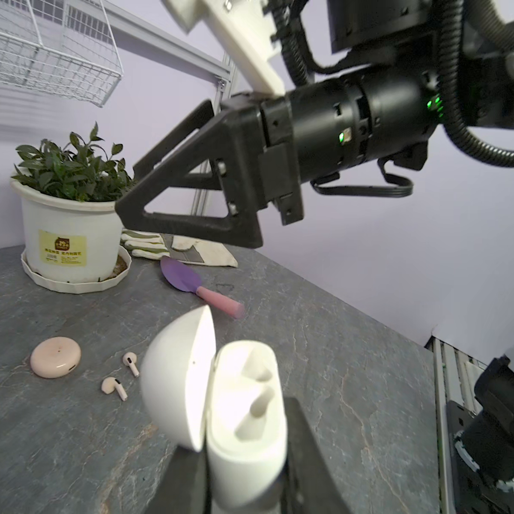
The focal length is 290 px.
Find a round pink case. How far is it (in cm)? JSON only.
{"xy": [55, 356], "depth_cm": 32.9}
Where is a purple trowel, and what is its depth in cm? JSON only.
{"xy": [178, 273], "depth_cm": 57.1}
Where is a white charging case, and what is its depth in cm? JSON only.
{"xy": [213, 400], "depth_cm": 7.3}
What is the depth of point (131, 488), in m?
0.260
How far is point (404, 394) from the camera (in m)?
0.477
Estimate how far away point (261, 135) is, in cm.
13.8
